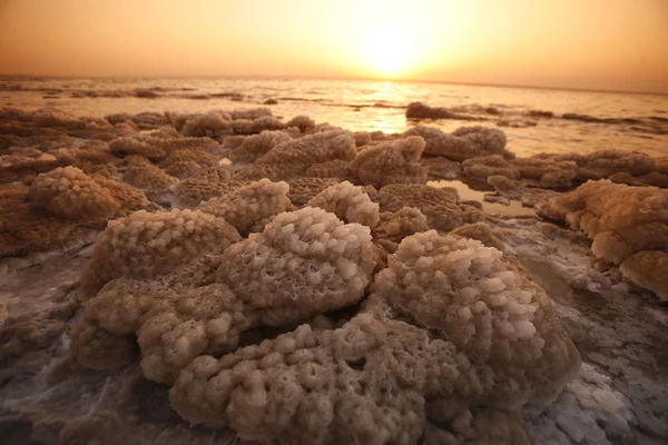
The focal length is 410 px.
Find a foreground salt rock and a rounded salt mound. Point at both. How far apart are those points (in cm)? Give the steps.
Foreground salt rock: pixel (212, 285), depth ≈ 64.9 cm
Rounded salt mound: pixel (154, 245), depth ≈ 69.2 cm
Gap across the image ≈ 12.5 cm
Depth gap = 69.2 - 64.9 = 4.3 cm
Total distance = √(gap across the image² + depth gap²) = √(12.5² + 4.3²) = 13.2 cm
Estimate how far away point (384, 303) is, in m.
0.630
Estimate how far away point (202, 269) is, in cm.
70.4
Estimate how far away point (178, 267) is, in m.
0.705
